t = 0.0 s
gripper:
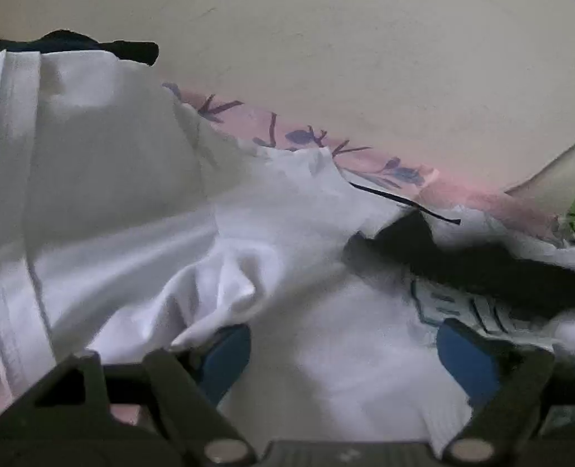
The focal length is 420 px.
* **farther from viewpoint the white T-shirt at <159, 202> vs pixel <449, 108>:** pixel <449, 108>
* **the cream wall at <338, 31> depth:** 16.8 inches
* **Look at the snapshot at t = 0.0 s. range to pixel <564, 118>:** 18.6 inches
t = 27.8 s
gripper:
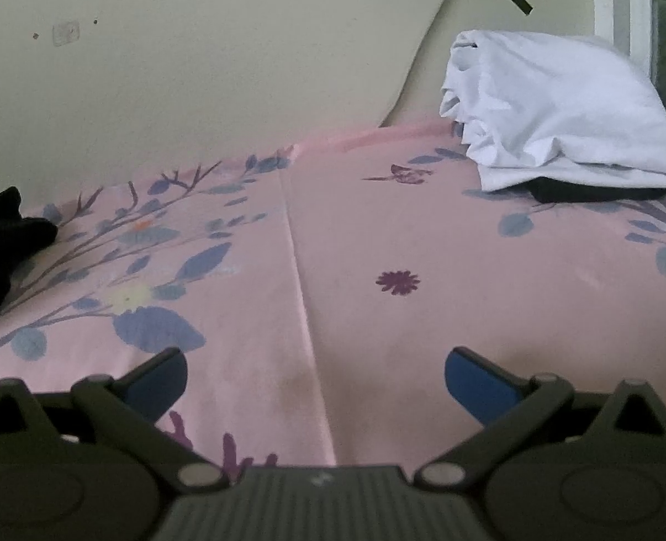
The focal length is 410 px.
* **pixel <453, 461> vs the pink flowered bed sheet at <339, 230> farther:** the pink flowered bed sheet at <339, 230>
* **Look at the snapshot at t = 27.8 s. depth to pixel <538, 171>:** 13.4 inches
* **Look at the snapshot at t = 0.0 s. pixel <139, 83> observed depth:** 8.4 inches
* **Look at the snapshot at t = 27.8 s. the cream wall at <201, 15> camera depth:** 16.2 inches
